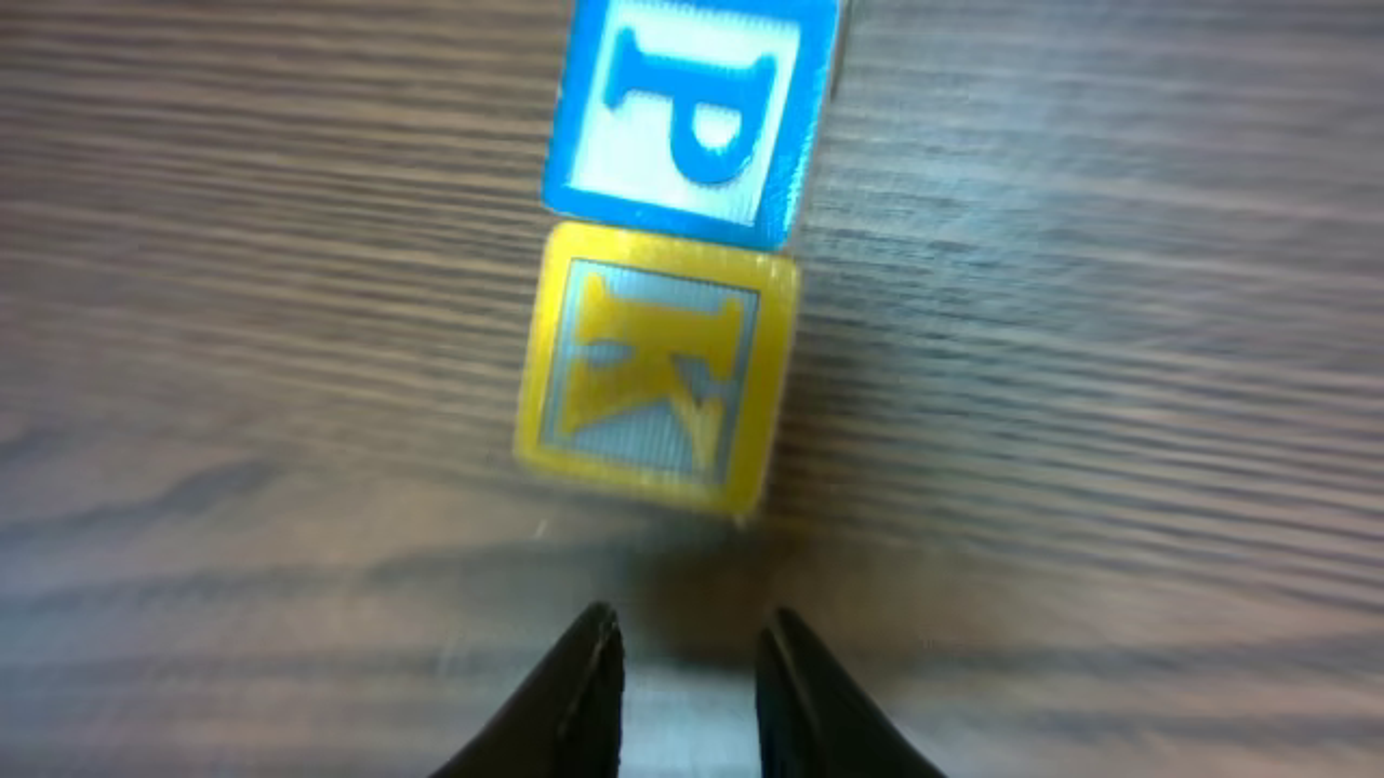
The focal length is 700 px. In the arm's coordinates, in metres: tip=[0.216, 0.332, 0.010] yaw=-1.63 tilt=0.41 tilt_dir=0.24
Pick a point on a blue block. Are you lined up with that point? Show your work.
Blue block: pixel (699, 74)
Going straight down, the gripper lands at: (699, 599)
Error right in the picture ≈ 0.003 m
Error up in the picture ≈ 0.070 m
Picture right, in the arm's axes = (cos(yaw), sin(yaw)) = (cos(-1.63), sin(-1.63)) = (-0.059, -0.998)
Picture up, in the arm's axes = (-sin(yaw), cos(yaw)) = (0.998, -0.059)
Move = error right · picture right + error up · picture up = 0.003 · (-0.059, -0.998) + 0.070 · (0.998, -0.059) = (0.070, -0.007) m
Goal = tip + move = (0.216, 0.332) + (0.070, -0.007) = (0.286, 0.325) m
Distance to move = √(0.070² + (-0.007)²) = 0.070 m
Lined up (within 0.02 m)? 0.070 ≥ 0.02, so no
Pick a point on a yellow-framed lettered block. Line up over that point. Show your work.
Yellow-framed lettered block: pixel (664, 312)
Going straight down, the gripper lands at: (699, 599)
Error right in the picture ≈ -0.002 m
Error up in the picture ≈ 0.044 m
Picture right, in the arm's axes = (cos(yaw), sin(yaw)) = (cos(-1.63), sin(-1.63)) = (-0.059, -0.998)
Picture up, in the arm's axes = (-sin(yaw), cos(yaw)) = (0.998, -0.059)
Move = error right · picture right + error up · picture up = -0.002 · (-0.059, -0.998) + 0.044 · (0.998, -0.059) = (0.044, -0.001) m
Goal = tip + move = (0.216, 0.332) + (0.044, -0.001) = (0.260, 0.331) m
Distance to move = √(0.044² + (-0.001)²) = 0.044 m
Lined up already (within 0.02 m)? 0.044 ≥ 0.02, so no
